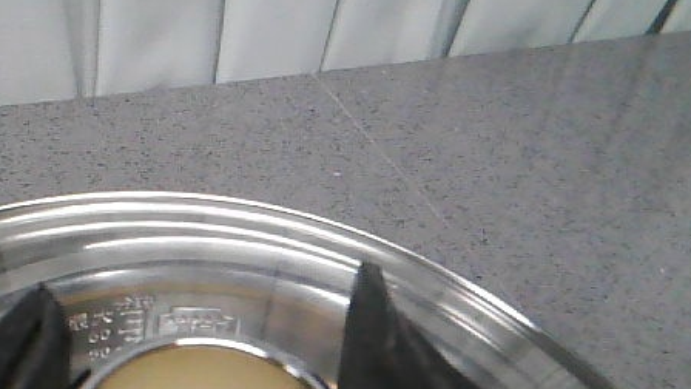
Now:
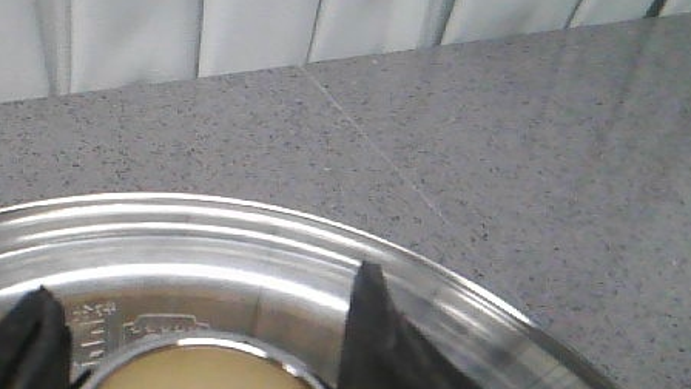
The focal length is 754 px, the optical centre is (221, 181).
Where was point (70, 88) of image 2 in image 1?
[95, 91]
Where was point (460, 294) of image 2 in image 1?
[460, 294]
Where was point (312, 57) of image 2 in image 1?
[325, 66]
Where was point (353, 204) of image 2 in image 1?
[362, 208]
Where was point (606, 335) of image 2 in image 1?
[595, 336]
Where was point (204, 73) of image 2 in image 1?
[222, 79]
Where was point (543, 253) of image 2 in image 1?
[539, 259]
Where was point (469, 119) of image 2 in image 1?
[473, 129]
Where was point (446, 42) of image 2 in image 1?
[453, 54]
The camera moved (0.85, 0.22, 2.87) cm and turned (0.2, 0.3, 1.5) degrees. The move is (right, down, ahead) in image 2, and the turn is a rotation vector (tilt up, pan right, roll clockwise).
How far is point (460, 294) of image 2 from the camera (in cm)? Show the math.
Same point in image 1: (460, 294)
Lens distortion: small
Without the rotation = (460, 294) rotated by (-0.2, -0.3, -1.5) degrees = (459, 290)
Parallax in y = 290 - 294 = -4 px, too small to triangulate
Estimated depth ≈ 18.8 cm
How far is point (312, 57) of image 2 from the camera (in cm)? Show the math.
Same point in image 1: (325, 66)
Lens distortion: small
Without the rotation = (325, 66) rotated by (-0.2, -0.3, -1.5) degrees = (318, 66)
Parallax in y = 66 - 57 = 9 px, too small to triangulate
Estimated depth ≈ 58.9 cm
